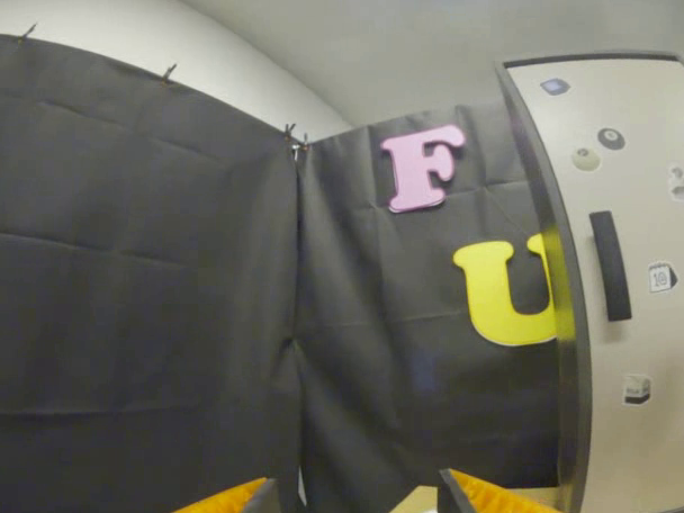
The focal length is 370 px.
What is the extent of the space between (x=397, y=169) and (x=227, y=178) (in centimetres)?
62.2

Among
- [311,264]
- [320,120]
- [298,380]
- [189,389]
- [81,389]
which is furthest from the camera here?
[320,120]

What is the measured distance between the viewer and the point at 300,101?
8.949ft

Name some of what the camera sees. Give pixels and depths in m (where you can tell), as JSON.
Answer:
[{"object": "handle", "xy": [609, 264], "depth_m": 0.358}, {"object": "tall grey cabinet", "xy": [681, 340]}]

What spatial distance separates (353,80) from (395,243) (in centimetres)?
245.5

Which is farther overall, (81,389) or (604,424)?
(81,389)

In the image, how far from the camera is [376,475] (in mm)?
964

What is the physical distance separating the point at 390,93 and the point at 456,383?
10.017 ft

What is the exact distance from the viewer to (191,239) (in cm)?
101.0

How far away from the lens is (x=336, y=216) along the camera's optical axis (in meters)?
1.36

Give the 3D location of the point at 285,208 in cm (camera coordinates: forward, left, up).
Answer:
(142.5, 22.8, 22.1)

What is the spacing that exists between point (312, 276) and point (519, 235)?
0.72 metres

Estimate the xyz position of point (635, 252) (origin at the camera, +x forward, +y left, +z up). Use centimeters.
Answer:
(36.3, -38.7, 2.1)

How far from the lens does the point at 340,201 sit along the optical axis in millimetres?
1383

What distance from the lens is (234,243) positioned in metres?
1.15

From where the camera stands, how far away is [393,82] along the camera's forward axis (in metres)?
2.91

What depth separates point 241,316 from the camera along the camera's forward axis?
106.7 centimetres

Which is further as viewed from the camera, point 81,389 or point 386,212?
point 386,212
